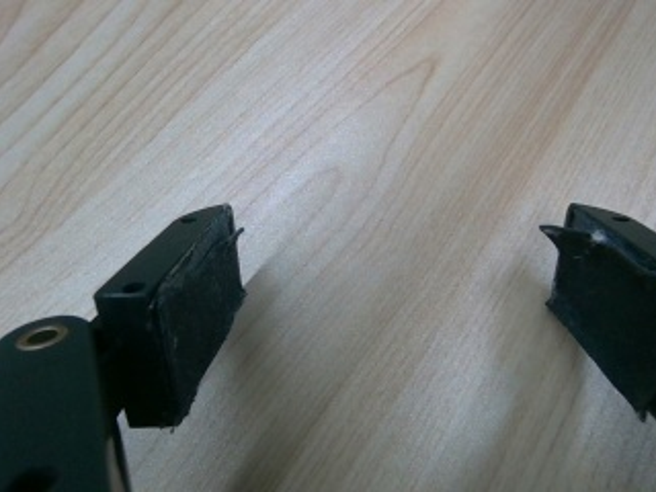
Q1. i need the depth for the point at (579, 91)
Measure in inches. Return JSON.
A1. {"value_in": 4.9}

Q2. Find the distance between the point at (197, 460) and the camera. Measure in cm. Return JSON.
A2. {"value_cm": 9.2}

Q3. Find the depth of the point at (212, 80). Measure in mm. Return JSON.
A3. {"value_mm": 135}

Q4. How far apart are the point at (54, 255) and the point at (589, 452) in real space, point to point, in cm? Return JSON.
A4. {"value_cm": 12.8}

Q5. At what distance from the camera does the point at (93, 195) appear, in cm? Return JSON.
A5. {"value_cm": 12.0}

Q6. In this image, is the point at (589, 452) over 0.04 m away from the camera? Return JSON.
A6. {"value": true}

